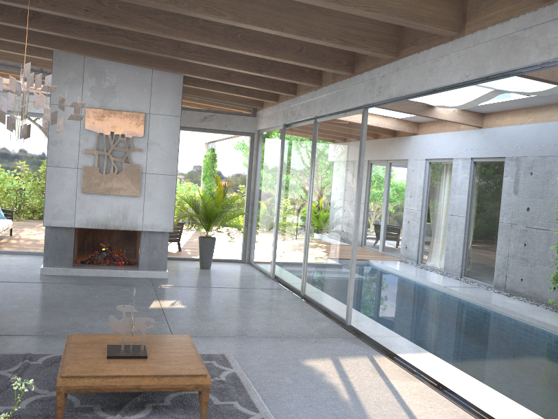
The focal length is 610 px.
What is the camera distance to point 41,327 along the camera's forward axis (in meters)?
6.47

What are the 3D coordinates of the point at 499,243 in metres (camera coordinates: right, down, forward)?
(4.12, 0.64, 11.50)

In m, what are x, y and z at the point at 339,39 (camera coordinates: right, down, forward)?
(0.62, -1.74, 6.23)

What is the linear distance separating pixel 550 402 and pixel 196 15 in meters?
4.90

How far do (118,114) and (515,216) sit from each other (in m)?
7.17

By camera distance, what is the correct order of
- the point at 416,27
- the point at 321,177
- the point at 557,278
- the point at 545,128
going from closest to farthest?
the point at 416,27
the point at 321,177
the point at 557,278
the point at 545,128

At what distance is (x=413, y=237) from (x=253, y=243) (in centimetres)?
440

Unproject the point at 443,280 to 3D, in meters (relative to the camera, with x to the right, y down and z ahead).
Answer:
(3.28, 1.40, 12.22)

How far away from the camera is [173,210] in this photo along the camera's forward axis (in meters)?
9.99

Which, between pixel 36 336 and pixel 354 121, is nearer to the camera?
pixel 36 336

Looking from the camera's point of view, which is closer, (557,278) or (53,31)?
(53,31)

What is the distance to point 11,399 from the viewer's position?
4.44 metres

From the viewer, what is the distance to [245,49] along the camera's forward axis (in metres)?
7.15

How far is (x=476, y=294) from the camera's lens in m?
10.8

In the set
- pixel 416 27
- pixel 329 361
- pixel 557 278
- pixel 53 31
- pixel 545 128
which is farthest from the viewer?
pixel 545 128

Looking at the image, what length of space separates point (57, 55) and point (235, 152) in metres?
4.16

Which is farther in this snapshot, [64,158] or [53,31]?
[64,158]

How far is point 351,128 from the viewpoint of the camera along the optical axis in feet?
26.1

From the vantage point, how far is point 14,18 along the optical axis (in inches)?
296

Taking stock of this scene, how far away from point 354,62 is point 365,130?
848mm

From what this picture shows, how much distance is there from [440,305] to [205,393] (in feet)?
21.0

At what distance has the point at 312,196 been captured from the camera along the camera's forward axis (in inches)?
365

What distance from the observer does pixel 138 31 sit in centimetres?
690
